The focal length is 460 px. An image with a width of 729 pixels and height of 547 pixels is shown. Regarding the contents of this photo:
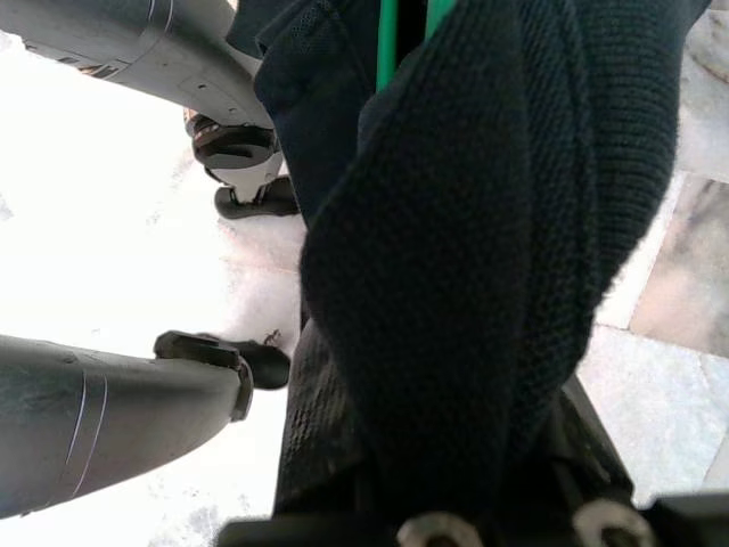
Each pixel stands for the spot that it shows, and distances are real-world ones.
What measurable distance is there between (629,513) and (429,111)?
2.35 inches

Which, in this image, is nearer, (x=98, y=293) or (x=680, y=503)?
(x=680, y=503)

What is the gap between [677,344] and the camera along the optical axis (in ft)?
2.358

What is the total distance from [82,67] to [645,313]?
0.793 m

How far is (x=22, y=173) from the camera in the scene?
0.771 m

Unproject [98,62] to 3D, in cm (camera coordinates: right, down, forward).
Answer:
(-16.5, -12.7, 27.5)

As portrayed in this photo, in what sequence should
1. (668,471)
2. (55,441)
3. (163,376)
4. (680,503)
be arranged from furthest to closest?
(668,471)
(163,376)
(55,441)
(680,503)

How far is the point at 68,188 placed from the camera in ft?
2.507

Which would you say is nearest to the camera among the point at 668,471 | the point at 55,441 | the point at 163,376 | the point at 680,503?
the point at 680,503

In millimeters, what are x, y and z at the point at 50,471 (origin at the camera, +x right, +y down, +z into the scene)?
(-155, 99, 219)

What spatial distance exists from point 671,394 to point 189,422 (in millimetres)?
719

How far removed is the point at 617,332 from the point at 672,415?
0.483 feet

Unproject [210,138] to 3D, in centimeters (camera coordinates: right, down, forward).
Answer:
(-14.4, -11.9, 41.2)

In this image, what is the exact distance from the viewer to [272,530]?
0.061 m

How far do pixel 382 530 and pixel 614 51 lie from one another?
71mm

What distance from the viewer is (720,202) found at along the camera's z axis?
755 mm

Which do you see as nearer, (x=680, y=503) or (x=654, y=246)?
(x=680, y=503)

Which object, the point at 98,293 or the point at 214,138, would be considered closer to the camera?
the point at 214,138

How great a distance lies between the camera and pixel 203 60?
12.07 inches

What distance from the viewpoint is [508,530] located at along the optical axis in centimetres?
6.2

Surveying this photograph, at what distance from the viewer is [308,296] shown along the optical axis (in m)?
0.071

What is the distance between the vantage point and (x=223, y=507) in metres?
0.694

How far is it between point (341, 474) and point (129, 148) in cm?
84.0
